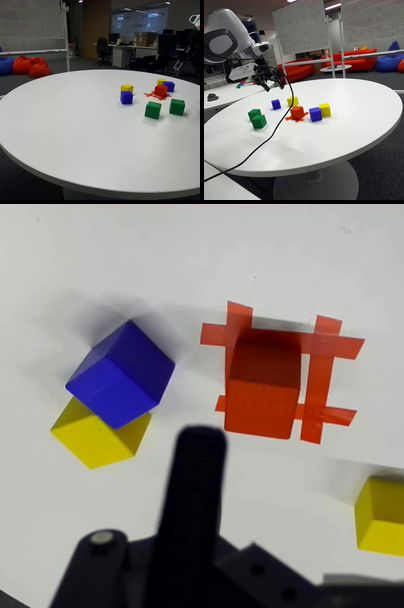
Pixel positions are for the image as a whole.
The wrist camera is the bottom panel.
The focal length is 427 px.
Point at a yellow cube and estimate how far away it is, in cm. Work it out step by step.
Pixel: (391, 515)
Edge pixels: (391, 477), (391, 554)
Apparent size = 554 - 477 = 77 px
Real size ≈ 7.1 cm
Distance = focal length × real size / apparent size = 427 × 7.1 / 77 = 39.4 cm
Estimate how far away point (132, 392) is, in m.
0.300
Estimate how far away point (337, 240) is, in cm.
26.4
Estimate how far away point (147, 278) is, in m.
0.294
